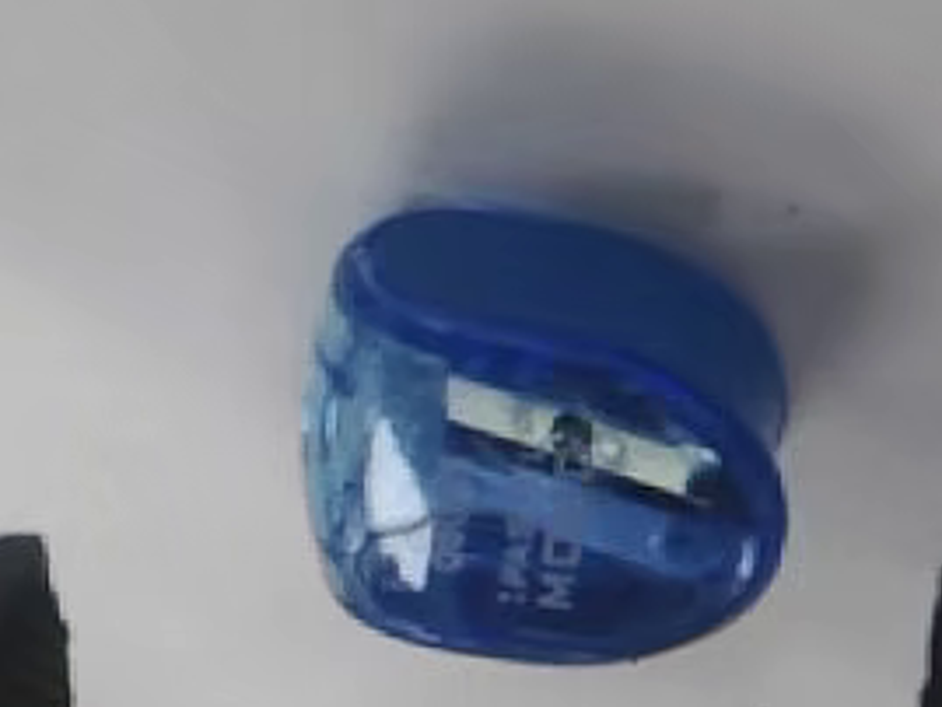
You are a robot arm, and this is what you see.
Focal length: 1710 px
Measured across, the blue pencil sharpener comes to four centimetres.
